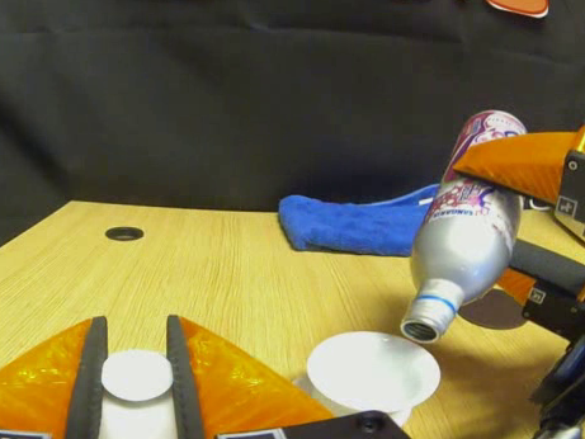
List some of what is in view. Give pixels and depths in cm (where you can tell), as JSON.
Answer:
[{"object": "bottle", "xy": [466, 232]}, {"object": "blue cloth", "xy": [350, 223], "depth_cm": 59.3}, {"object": "wooden table", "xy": [204, 279], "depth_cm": 45.5}, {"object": "white teacup lid", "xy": [136, 376], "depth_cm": 10.7}]

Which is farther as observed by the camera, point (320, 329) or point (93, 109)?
point (93, 109)

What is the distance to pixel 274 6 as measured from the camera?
53.0cm

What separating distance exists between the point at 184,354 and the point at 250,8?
56.9cm

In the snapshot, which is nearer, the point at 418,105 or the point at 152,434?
the point at 152,434

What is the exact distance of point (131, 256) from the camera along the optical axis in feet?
1.580

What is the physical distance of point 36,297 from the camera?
33.7cm

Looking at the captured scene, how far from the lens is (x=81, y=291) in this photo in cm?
37.3

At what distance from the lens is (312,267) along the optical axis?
520 millimetres

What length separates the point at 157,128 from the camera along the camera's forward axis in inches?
23.58

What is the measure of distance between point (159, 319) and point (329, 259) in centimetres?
25.8

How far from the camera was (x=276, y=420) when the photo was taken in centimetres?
9.3

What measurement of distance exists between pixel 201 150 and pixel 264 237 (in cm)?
18.8

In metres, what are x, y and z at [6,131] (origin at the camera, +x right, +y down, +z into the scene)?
(-0.457, -0.156, 0.523)

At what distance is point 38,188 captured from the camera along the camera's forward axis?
1.939 feet

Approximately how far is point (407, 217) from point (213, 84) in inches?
14.94

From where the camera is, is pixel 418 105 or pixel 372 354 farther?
pixel 418 105

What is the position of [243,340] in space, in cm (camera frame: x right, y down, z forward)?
(-3.6, 12.1, 34.6)
